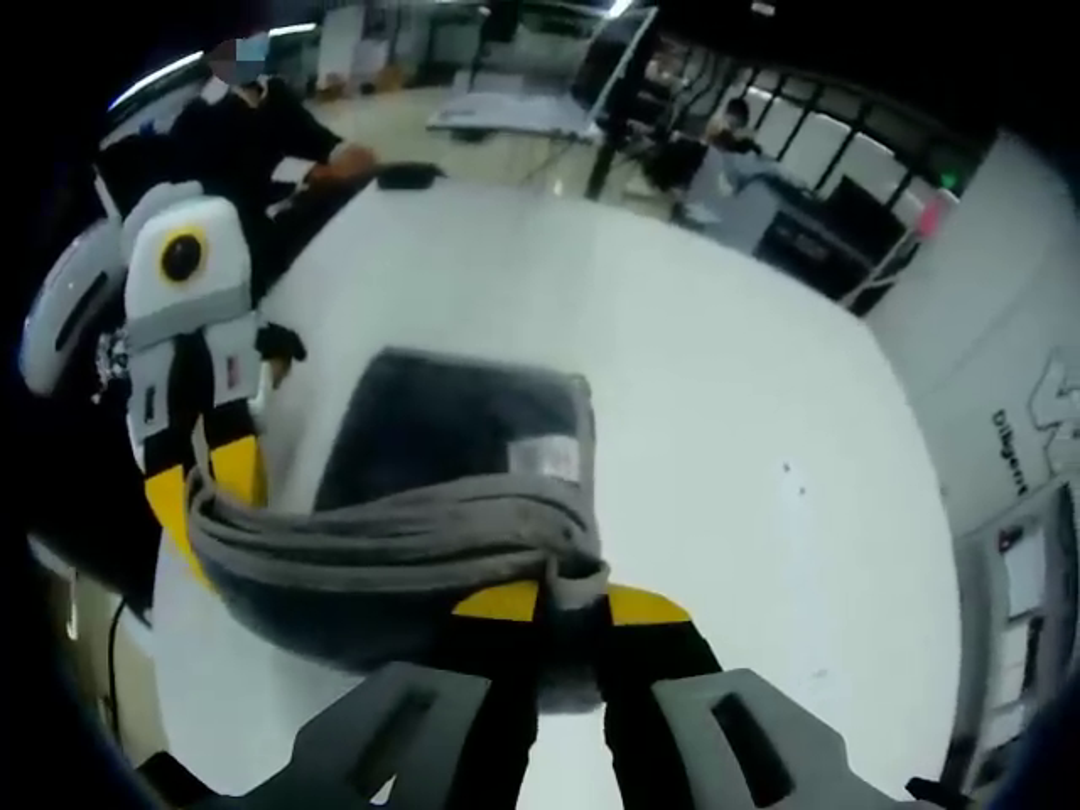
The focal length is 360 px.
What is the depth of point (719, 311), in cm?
45.2
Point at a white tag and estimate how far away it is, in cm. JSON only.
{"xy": [552, 456], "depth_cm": 24.2}
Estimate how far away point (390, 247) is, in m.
0.359
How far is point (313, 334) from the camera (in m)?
0.273
